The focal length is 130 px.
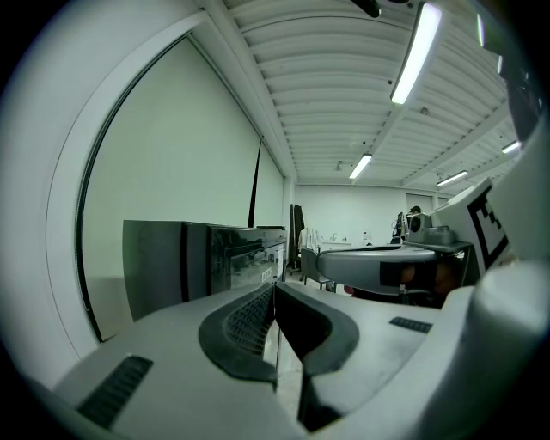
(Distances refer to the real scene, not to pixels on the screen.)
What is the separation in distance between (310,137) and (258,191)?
5.226 ft

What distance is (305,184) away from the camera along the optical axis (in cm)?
432.1

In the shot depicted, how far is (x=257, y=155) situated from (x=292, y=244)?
2499 millimetres

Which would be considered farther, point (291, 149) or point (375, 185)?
point (375, 185)

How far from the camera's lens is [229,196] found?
4.439 feet

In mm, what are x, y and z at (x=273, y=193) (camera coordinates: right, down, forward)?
(2, -576, 2799)

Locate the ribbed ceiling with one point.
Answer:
(326, 95)

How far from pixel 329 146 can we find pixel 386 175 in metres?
2.532

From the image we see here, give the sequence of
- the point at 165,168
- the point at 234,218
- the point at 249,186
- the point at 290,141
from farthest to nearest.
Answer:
the point at 290,141
the point at 249,186
the point at 234,218
the point at 165,168

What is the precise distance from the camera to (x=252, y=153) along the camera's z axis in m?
1.766

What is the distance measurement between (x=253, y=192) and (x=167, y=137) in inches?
53.21

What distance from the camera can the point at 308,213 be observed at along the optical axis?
14.052 ft

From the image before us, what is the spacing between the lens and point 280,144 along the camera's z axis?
2.345 meters

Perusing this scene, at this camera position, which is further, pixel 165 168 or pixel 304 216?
pixel 304 216

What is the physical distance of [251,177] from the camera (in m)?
1.820

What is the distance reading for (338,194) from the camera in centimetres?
408.1

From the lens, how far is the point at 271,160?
8.435 feet

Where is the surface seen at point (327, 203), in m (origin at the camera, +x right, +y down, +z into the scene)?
(1.817, -0.566, 4.147)
